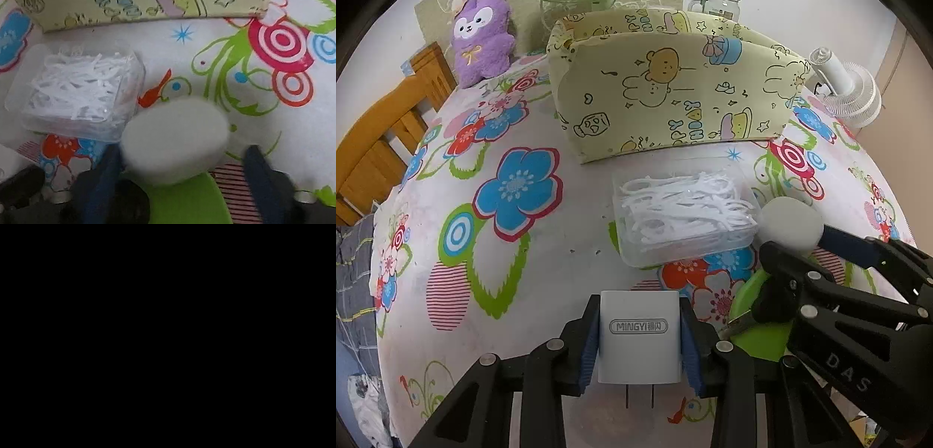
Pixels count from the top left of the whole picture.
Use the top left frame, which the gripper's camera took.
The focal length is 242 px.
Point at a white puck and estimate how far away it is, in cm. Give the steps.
Position in the image: (176, 145)
Endpoints: (122, 159), (229, 123)
Apparent size = sqrt((229 - 122)^2 + (159 - 123)^2) = 113 px
Physical size: about 5.4 cm
Distance from the camera = focal length * physical size / apparent size = 242 * 5.4 / 113 = 11.6 cm
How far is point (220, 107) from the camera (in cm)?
14.6
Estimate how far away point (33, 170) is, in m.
0.118
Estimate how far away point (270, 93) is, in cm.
14.7
